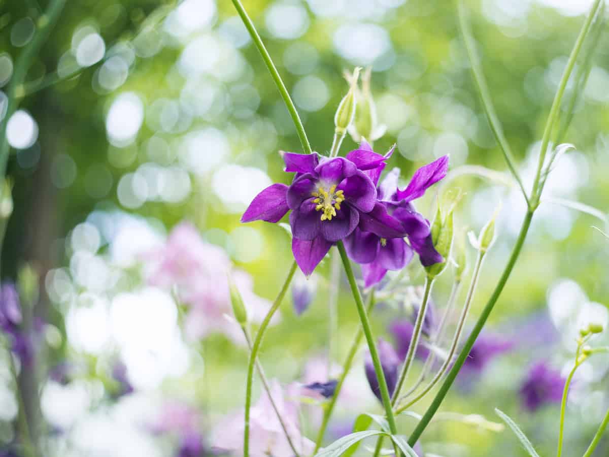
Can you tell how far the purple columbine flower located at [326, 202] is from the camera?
approx. 304 millimetres

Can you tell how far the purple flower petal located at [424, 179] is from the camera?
approx. 303 millimetres

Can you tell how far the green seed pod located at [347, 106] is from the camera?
approx. 307 millimetres

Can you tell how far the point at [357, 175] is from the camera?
approx. 297 millimetres

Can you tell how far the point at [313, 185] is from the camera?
approx. 308 millimetres

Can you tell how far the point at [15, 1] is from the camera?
approx. 449 millimetres

